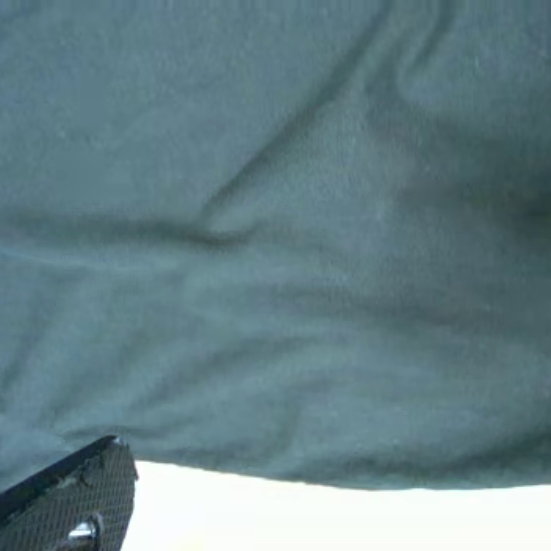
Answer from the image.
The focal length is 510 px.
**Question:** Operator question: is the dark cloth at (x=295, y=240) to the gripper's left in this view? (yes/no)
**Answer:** Yes.

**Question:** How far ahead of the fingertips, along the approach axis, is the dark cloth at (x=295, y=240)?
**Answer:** 171 mm.

